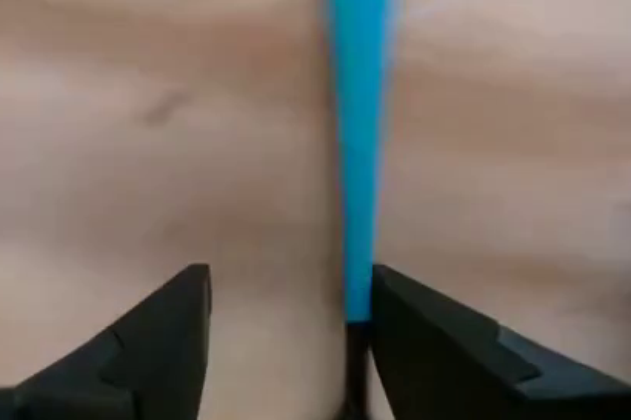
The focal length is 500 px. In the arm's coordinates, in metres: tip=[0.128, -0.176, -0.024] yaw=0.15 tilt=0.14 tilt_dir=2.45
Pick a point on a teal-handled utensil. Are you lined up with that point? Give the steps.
Teal-handled utensil: at (362, 120)
Spot straight below the gripper: (295, 280)
Error right in the picture ≈ 0.010 m
Error up in the picture ≈ 0.037 m
Picture right, in the arm's axes = (cos(yaw), sin(yaw)) = (cos(0.15), sin(0.15)) = (0.989, 0.149)
Picture up, in the arm's axes = (-sin(yaw), cos(yaw)) = (-0.149, 0.989)
Move = error right * picture right + error up * picture up = 0.010 * (0.989, 0.149) + 0.037 * (-0.149, 0.989) = (0.004, 0.038) m
Goal = tip + move = (0.128, -0.176) + (0.004, 0.038) = (0.132, -0.138) m
Distance to move = sqrt(0.004^2 + 0.038^2) = 0.038 m
Lined up (within 0.02 m)? 0.038 >= 0.02, so no
